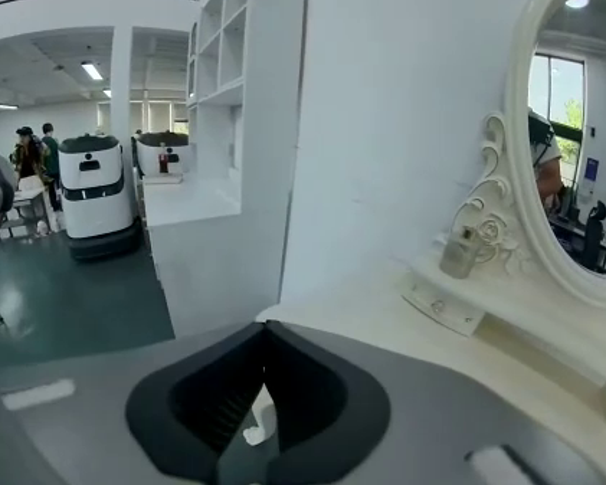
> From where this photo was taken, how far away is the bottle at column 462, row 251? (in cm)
40.8 cm.
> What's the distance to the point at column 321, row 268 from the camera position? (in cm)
97.4 cm.
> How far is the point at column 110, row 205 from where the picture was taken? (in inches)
59.8 in.
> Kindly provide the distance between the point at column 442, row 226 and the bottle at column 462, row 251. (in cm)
15.7 cm.
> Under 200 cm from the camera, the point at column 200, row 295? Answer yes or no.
Yes.
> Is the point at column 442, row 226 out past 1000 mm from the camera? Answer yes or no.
No.
